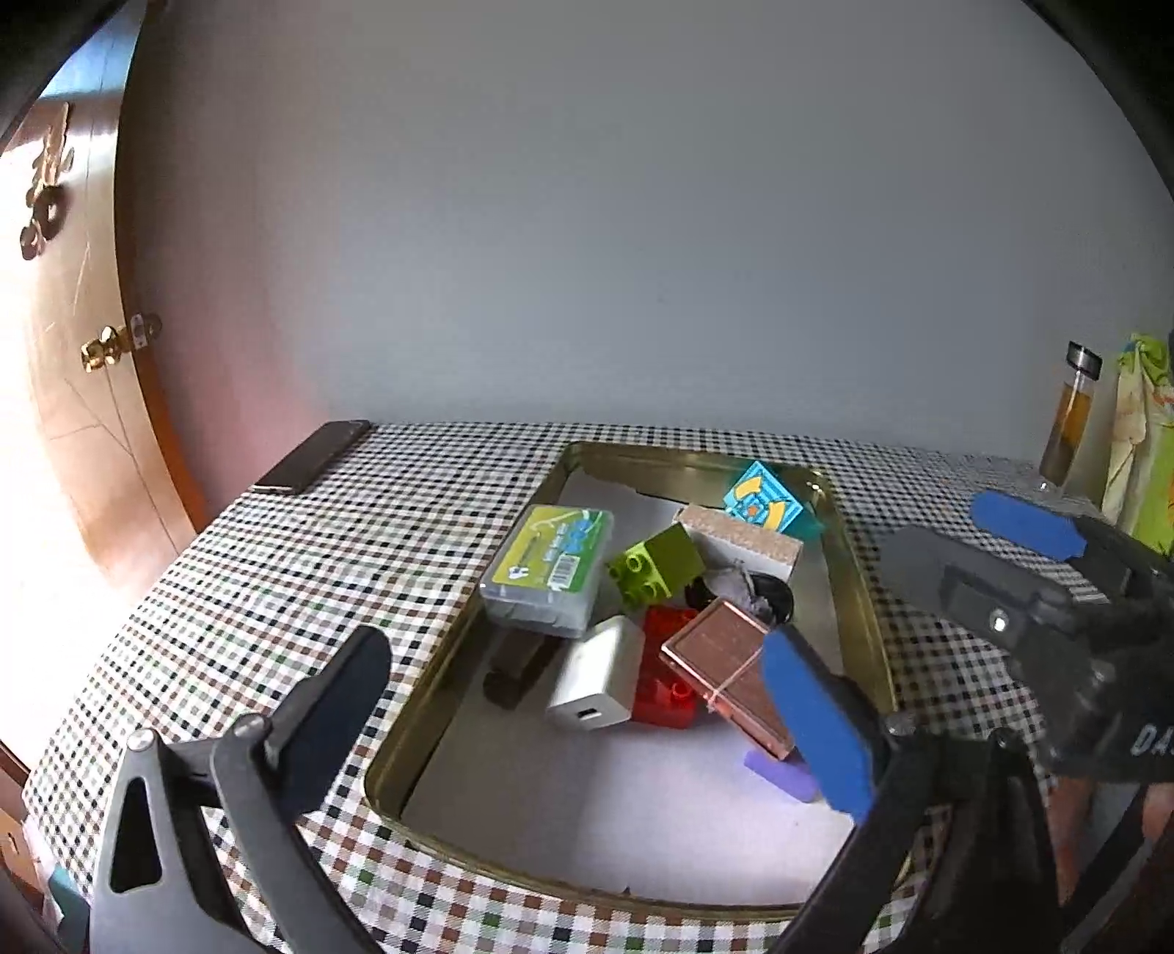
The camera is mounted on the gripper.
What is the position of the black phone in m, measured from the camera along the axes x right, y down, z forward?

(-0.285, -0.038, 0.412)

